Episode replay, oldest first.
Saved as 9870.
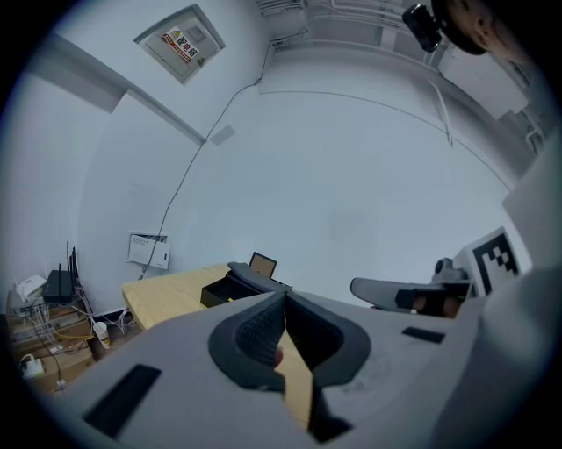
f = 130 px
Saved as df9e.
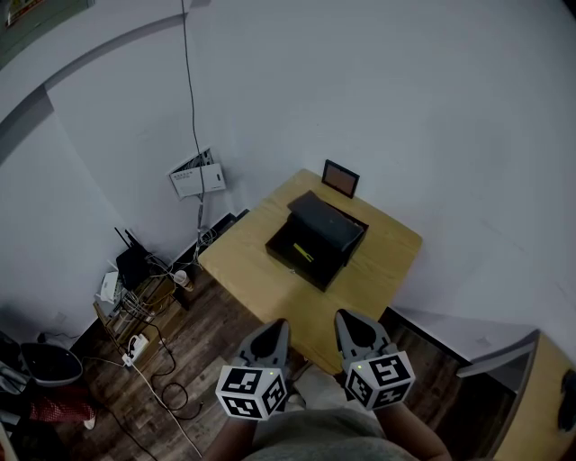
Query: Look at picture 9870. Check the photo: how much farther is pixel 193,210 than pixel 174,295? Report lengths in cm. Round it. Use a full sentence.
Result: Relative to the camera, pixel 193,210 is deeper than pixel 174,295 by 60 centimetres.
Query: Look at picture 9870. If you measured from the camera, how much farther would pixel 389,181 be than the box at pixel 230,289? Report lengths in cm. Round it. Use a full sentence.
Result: Compared with the box at pixel 230,289, pixel 389,181 is farther from the lens by 14 centimetres.
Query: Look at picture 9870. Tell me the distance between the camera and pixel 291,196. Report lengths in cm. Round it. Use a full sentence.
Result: The distance between the lens and pixel 291,196 is 74 centimetres.
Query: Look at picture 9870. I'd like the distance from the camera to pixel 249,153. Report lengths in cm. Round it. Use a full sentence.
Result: Judging by eye, pixel 249,153 is 84 centimetres from the camera.
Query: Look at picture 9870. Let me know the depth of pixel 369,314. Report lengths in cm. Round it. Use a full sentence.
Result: The camera is separated from pixel 369,314 by 6 centimetres.
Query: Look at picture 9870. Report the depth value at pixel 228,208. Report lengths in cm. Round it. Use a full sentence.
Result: The camera is separated from pixel 228,208 by 83 centimetres.
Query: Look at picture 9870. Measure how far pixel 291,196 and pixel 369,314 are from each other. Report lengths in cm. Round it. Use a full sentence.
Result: In the real scene, pixel 291,196 and pixel 369,314 are separated by 71 centimetres, point to point.
